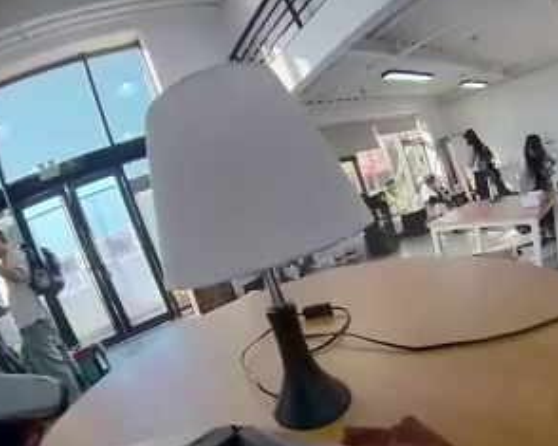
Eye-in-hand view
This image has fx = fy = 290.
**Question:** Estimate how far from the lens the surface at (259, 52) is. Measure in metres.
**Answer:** 3.905

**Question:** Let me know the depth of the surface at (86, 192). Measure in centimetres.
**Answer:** 348.6

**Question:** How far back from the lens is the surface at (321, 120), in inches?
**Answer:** 199.2

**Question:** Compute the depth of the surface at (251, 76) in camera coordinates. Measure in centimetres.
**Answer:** 24.5

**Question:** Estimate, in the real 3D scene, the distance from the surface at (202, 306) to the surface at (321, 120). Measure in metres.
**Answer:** 3.693

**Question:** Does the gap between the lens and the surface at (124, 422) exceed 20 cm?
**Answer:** yes

